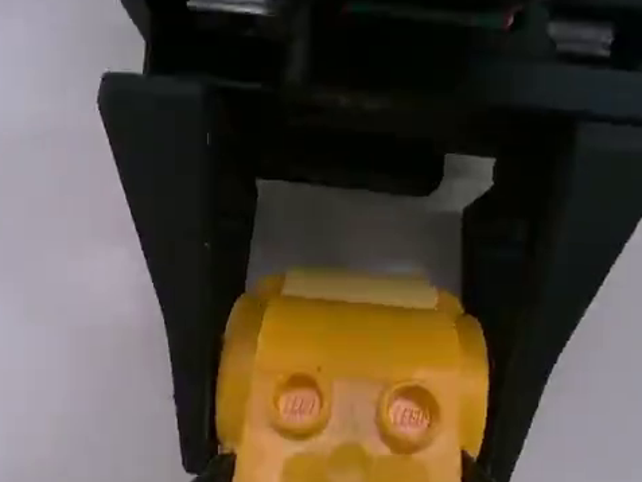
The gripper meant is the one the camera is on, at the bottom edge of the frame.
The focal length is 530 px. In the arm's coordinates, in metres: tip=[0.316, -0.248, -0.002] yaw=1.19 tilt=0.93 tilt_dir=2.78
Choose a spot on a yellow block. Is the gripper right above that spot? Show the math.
Yellow block: pixel (354, 389)
Spot straight below the gripper: (339, 478)
Offset right in the picture ≈ 0.003 m
Offset up in the picture ≈ 0.010 m
Picture right, in the arm's axes = (cos(yaw), sin(yaw)) = (cos(1.19), sin(1.19)) = (0.372, 0.928)
Picture up, in the arm's axes = (-sin(yaw), cos(yaw)) = (-0.928, 0.372)
Move = offset right · picture right + offset up · picture up = 0.003 · (0.372, 0.928) + 0.010 · (-0.928, 0.372) = (-0.008, 0.007) m
New position = tip + move = (0.316, -0.248) + (-0.008, 0.007) = (0.308, -0.241) m
Length of the move = √((-0.008)² + 0.007²) = 0.011 m
Lined up (within 0.02 m)? 0.011 < 0.02, so yes
